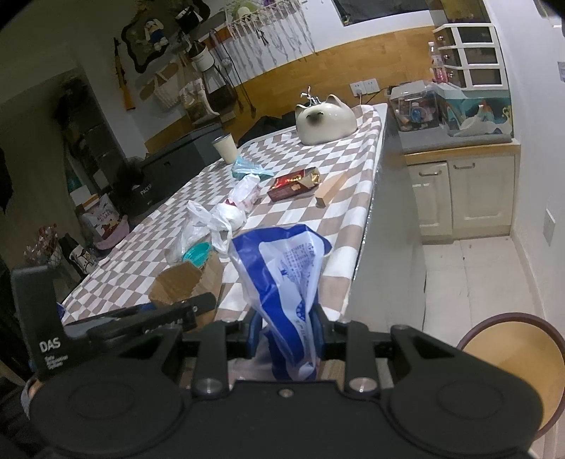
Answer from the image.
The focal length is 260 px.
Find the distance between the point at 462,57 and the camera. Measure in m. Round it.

0.65 m

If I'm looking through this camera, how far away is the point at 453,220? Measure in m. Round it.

1.10 m

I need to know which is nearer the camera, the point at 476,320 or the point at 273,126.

The point at 476,320

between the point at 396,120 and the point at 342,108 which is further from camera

The point at 396,120

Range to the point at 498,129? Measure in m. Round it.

0.77 m

